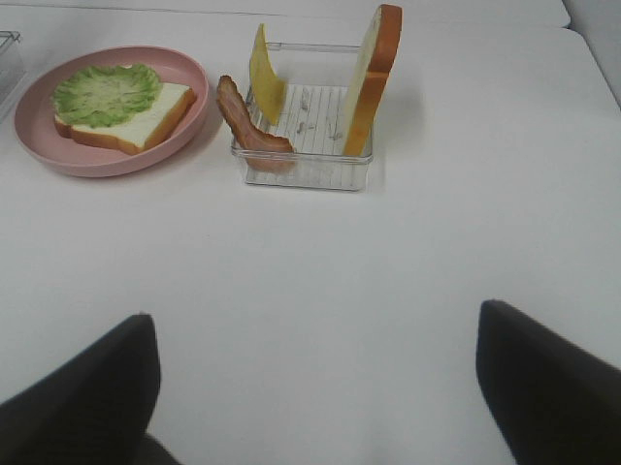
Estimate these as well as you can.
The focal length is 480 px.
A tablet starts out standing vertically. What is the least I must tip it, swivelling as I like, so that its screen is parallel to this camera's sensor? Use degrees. 52 deg
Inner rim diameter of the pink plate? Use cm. 19.8cm
